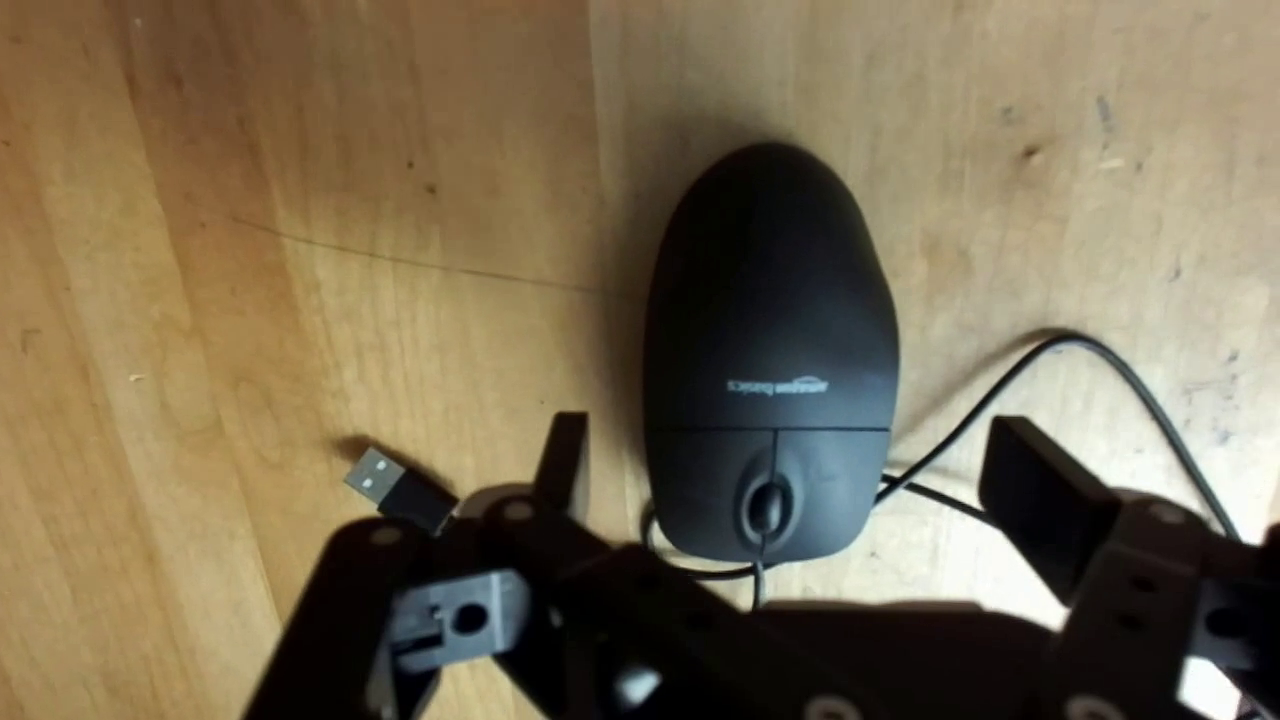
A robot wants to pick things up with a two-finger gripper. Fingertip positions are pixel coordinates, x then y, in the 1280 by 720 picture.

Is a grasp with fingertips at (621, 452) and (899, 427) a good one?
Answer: Yes

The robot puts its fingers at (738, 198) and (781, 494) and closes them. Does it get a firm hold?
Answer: No

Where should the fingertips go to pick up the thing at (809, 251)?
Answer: [[604, 354], [921, 359]]

